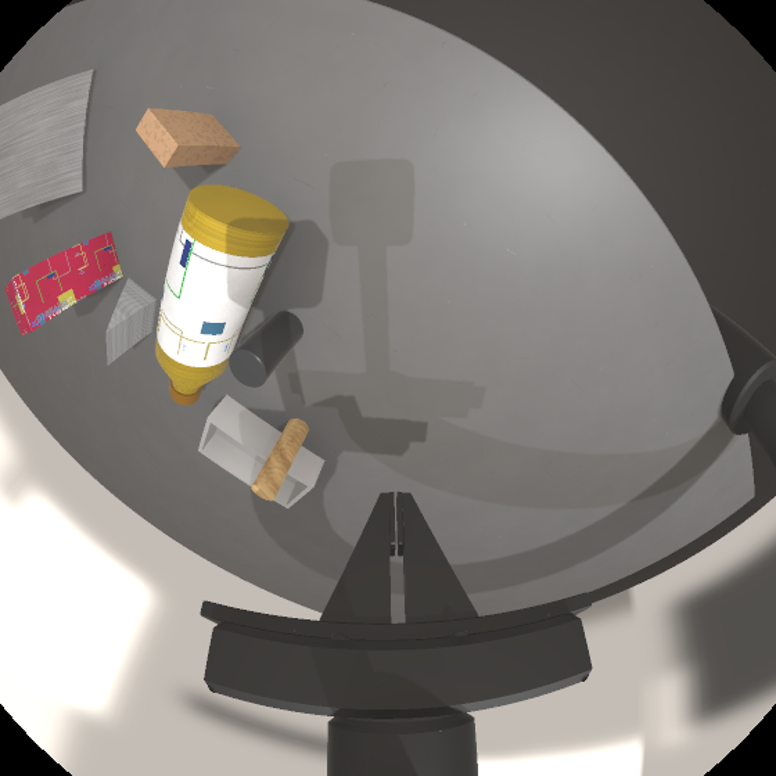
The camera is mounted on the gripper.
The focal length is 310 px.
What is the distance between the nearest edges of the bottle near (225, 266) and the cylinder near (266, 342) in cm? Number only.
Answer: 1.0
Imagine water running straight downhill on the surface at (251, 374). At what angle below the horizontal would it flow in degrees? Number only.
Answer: 0
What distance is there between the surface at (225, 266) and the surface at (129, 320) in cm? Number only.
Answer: 14.7
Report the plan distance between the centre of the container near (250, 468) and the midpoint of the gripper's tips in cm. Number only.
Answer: 19.4
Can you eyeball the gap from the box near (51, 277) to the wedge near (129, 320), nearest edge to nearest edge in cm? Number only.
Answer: 0.9
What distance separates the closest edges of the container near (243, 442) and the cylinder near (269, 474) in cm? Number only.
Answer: 1.2
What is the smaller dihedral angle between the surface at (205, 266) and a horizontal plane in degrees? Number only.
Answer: 19
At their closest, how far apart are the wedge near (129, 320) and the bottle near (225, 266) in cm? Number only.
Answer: 4.4
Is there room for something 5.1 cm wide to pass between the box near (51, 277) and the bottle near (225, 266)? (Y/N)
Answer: Y
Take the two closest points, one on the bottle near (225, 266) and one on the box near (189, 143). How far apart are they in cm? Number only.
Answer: 1.4
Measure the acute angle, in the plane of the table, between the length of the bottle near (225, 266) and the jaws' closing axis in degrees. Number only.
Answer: 55
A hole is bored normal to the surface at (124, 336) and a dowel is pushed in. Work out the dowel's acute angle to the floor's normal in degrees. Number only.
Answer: 90
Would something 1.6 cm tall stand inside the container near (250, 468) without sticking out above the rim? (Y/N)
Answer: Y
